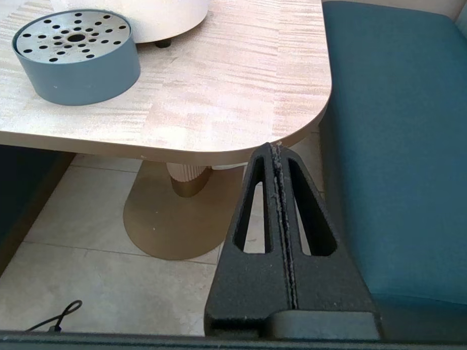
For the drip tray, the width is 4.5 inches.
